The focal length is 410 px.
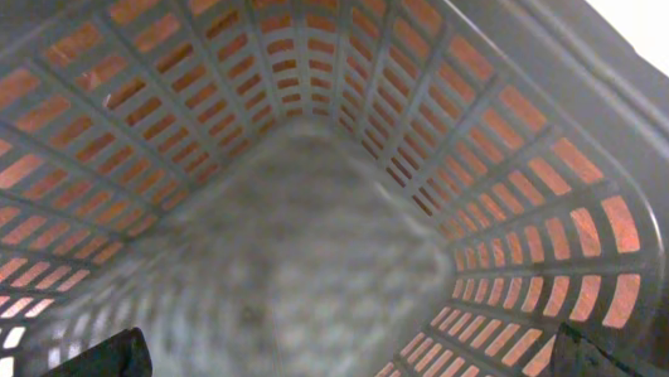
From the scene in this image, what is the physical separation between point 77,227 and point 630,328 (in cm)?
34.5

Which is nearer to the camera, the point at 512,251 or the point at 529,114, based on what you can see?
the point at 529,114

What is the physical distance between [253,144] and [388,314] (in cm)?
20.2

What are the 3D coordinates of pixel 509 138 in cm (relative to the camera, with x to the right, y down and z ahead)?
(9.2, -2.6, 21.0)

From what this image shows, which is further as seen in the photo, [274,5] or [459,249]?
[459,249]

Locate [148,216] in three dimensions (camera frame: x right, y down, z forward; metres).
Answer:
(-0.161, 0.024, 0.360)

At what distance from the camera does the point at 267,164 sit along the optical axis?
0.401 metres

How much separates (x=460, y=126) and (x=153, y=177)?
23.2 cm

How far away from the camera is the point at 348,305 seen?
0.369 meters

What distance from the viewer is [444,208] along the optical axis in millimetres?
336

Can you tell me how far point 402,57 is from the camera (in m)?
0.241

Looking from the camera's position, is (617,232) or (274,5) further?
(274,5)

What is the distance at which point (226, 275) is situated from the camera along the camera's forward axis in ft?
1.235

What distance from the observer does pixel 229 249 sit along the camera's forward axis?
15.05 inches

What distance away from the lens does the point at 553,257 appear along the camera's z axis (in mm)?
225

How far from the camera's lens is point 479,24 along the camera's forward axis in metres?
0.177

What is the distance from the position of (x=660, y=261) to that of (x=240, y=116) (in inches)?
11.52

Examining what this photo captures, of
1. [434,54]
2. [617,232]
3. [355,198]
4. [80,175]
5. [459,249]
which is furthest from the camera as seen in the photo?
[355,198]

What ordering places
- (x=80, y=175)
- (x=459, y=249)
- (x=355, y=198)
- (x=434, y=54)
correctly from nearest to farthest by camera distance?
(x=434, y=54), (x=80, y=175), (x=459, y=249), (x=355, y=198)

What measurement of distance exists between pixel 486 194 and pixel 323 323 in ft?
0.620

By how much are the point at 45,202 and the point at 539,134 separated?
29.0 centimetres

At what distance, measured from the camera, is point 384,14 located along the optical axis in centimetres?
22.8

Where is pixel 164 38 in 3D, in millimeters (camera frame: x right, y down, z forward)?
(-92, -81, 228)
